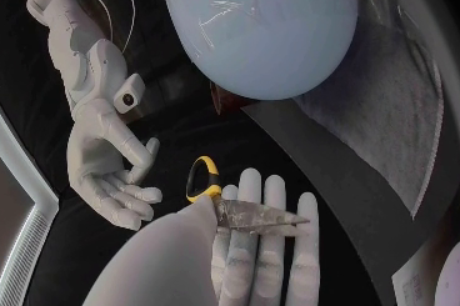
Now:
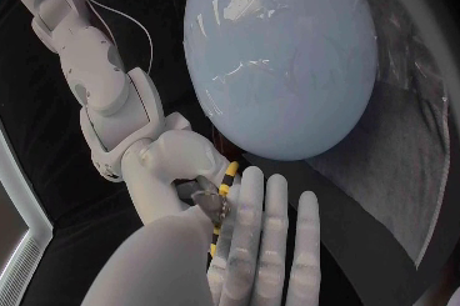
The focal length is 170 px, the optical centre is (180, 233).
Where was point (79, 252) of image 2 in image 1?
[85, 220]
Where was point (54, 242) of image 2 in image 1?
[61, 214]
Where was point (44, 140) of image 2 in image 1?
[43, 115]
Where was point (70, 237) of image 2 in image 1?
[76, 207]
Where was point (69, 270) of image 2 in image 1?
[77, 238]
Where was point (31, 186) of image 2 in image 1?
[35, 162]
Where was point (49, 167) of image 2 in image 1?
[50, 141]
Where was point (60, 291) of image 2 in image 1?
[69, 259]
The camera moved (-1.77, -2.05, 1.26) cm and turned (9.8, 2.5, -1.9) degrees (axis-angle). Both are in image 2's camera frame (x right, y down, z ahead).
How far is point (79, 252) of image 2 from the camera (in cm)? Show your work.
Same point in image 1: (85, 220)
Lens distortion: too large to triangulate
Estimated depth ~ 104.0 cm
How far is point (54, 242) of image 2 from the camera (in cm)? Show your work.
Same point in image 1: (61, 214)
Lens distortion: too large to triangulate
Estimated depth ~ 125.7 cm
